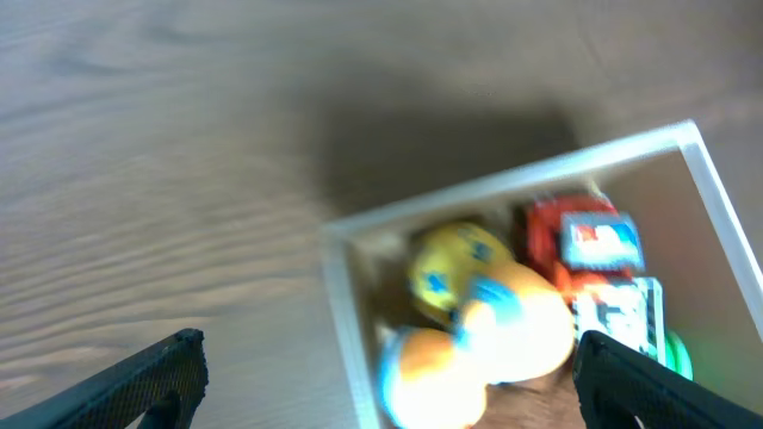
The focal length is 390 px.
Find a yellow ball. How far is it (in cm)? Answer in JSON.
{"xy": [459, 254], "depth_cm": 22.2}
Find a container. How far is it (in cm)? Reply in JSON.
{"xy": [650, 168], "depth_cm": 21.4}
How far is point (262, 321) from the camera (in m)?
0.28
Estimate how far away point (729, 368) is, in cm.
20.1
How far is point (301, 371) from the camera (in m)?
0.28
